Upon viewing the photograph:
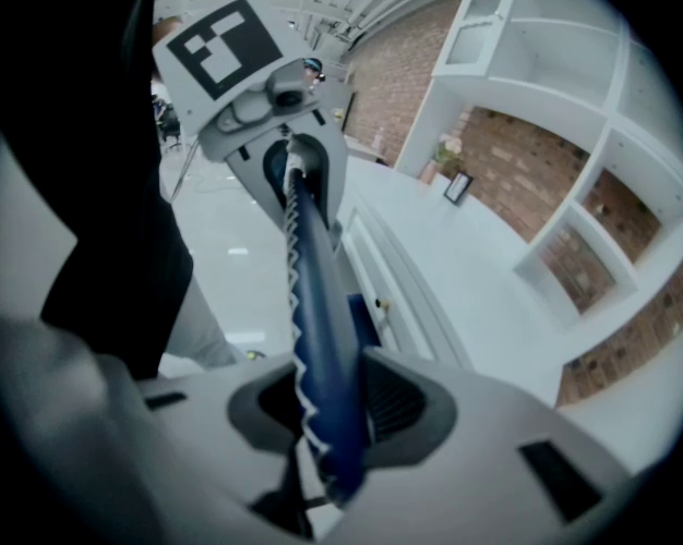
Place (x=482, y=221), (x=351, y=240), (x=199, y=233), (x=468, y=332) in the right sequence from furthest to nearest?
(x=199, y=233) > (x=482, y=221) > (x=351, y=240) > (x=468, y=332)

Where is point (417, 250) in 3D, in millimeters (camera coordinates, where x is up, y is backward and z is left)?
(38, -259, -129)

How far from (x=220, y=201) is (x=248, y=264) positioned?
39.32 inches

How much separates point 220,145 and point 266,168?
0.041 m

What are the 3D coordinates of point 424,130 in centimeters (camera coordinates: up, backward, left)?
(70.8, -59.4, -41.1)

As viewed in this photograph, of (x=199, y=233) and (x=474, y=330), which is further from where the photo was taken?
(x=199, y=233)

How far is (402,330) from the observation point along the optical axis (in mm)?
250

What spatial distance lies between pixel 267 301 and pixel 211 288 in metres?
0.383

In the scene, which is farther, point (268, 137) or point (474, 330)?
point (474, 330)

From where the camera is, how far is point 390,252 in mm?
285

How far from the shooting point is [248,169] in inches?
4.22

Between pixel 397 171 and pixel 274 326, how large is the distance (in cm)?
108.4

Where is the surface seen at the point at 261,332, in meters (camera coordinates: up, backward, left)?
(-0.330, -0.812, 0.436)

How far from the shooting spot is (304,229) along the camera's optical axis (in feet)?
0.374

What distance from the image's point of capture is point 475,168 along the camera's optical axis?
0.589 m

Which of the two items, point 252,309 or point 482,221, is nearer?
point 482,221

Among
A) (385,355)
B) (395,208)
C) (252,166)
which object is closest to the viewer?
(385,355)

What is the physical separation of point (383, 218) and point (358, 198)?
120 mm

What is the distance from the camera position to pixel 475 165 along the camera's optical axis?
1.920 feet

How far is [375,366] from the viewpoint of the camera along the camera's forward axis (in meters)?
0.083

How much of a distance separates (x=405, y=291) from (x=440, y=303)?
0.068 m

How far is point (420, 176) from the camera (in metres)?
0.799

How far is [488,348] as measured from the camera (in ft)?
0.517
